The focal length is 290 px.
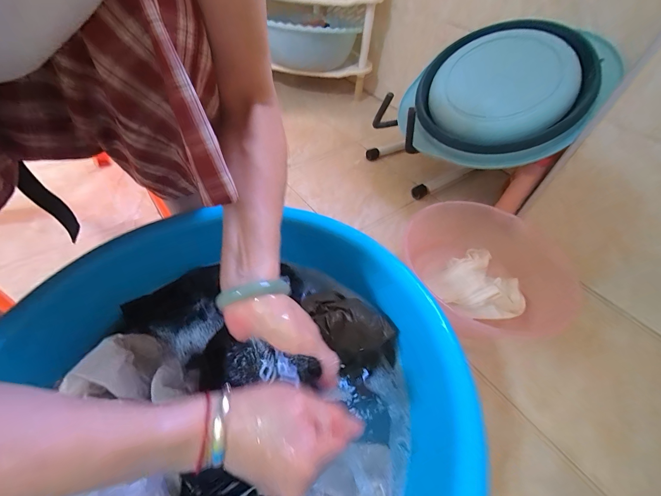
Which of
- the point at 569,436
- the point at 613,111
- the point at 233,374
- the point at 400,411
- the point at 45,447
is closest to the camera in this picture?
the point at 45,447

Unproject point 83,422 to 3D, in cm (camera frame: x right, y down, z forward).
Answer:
(-16.0, 11.3, 18.9)

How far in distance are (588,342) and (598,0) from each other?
697mm

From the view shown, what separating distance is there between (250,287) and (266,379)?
0.271ft

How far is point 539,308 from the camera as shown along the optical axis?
57.4 centimetres

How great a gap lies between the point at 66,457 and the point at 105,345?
0.619 feet

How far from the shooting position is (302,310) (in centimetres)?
27.6

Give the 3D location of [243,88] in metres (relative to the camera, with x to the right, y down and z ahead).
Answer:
(-0.086, -0.158, 0.289)

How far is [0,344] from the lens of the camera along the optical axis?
12.22 inches

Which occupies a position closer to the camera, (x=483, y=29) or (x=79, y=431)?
(x=79, y=431)

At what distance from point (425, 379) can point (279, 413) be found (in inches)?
7.66

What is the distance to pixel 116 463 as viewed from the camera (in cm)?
19.3

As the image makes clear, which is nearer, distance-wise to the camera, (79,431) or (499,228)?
(79,431)

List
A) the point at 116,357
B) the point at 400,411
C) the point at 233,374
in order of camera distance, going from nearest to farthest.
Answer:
the point at 233,374, the point at 116,357, the point at 400,411

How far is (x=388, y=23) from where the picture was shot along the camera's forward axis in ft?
3.173

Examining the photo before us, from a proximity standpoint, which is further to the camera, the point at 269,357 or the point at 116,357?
the point at 116,357

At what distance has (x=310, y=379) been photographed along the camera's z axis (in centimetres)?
25.2

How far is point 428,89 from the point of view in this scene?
68.5 centimetres

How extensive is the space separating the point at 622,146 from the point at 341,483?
71.5 cm

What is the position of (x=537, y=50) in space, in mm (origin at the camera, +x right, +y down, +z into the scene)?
(416, -398, 589)

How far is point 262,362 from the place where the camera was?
261 mm

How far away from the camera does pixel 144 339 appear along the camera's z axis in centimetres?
38.4

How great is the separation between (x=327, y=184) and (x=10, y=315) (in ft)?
2.076
